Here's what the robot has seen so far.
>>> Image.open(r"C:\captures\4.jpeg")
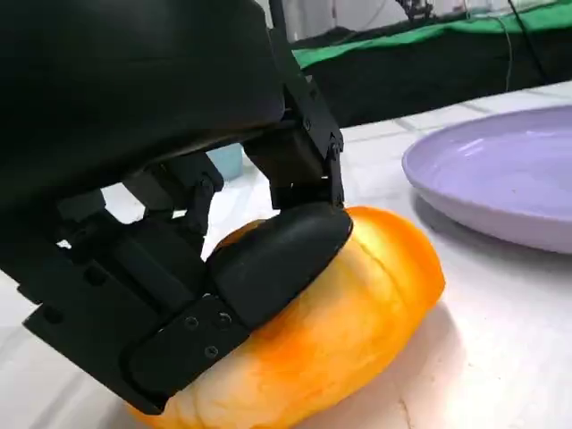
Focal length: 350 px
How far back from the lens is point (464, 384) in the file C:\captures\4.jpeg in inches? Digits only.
4.3
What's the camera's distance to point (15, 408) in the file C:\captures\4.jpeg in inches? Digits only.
5.6
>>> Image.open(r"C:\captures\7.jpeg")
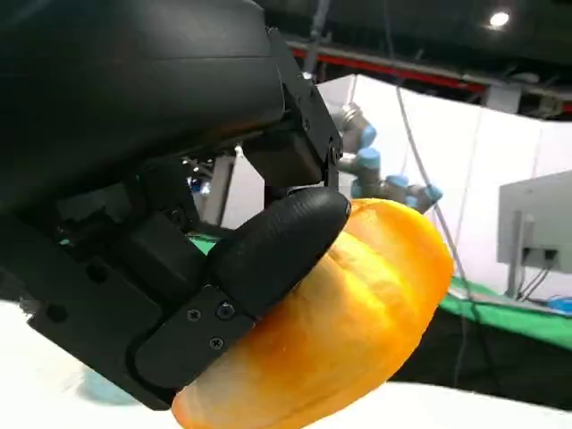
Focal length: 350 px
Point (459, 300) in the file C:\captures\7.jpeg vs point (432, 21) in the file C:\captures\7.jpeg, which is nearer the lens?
point (459, 300) in the file C:\captures\7.jpeg
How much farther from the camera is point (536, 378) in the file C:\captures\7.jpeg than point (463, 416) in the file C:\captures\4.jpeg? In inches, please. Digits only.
23.8
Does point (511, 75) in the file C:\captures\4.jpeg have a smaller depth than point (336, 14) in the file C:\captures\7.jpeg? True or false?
true
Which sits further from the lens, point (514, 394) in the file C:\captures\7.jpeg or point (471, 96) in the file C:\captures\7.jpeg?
point (471, 96) in the file C:\captures\7.jpeg
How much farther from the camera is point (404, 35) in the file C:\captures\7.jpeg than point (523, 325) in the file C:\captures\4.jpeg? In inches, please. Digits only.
132.0
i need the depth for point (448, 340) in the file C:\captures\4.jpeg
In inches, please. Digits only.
5.0
